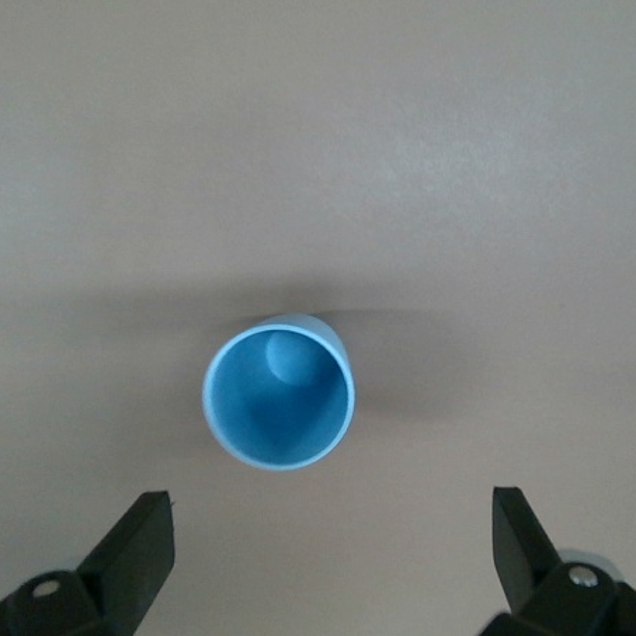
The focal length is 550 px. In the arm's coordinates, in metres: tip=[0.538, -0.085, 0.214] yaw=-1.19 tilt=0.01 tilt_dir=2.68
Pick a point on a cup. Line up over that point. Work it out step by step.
Cup: at (278, 389)
Spot straight below the gripper: (347, 385)
Gap right in the image ≈ -0.049 m
Gap up in the image ≈ -0.025 m
Image right, in the arm's axes = (cos(yaw), sin(yaw)) = (cos(-1.19), sin(-1.19)) = (0.372, -0.928)
Image up, in the arm's axes = (-sin(yaw), cos(yaw)) = (0.928, 0.372)
Move = gap right × image right + gap up × image up = -0.049 × (0.372, -0.928) + (-0.025) × (0.928, 0.372) = (-0.041, 0.036) m
Goal = tip + move = (0.538, -0.085) + (-0.041, 0.036) = (0.497, -0.049) m
Distance to move = √((-0.041)² + 0.036²) = 0.055 m
Lined up already (within 0.02 m)? 0.055 ≥ 0.02, so no
